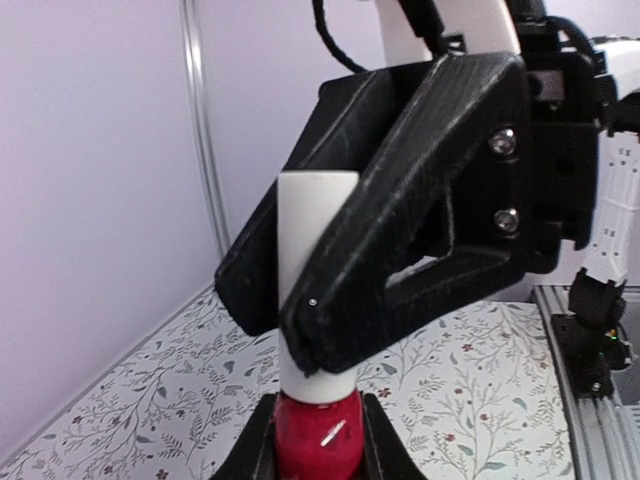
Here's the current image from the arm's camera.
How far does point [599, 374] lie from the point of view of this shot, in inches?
13.7in
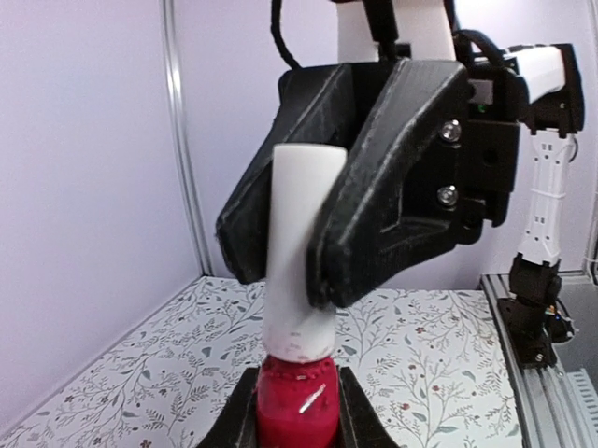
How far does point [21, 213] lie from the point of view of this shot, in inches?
15.6in
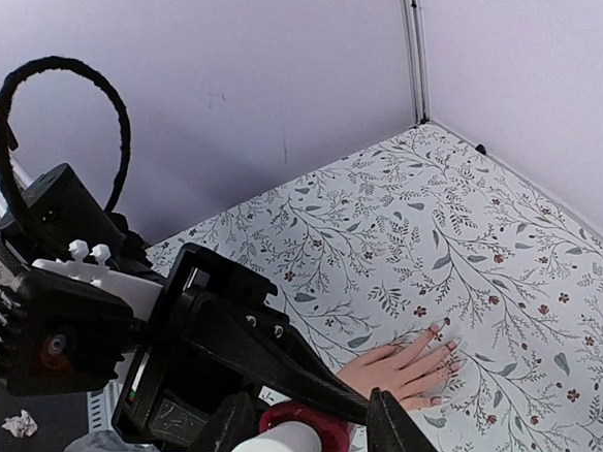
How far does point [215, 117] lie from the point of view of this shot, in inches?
25.6in
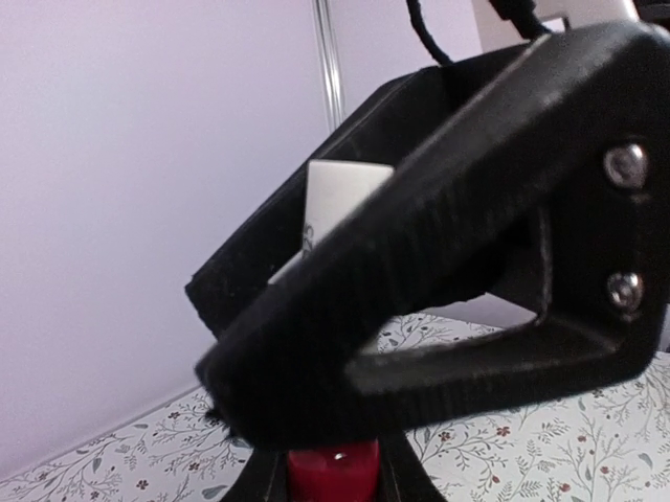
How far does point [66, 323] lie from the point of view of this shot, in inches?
16.2in
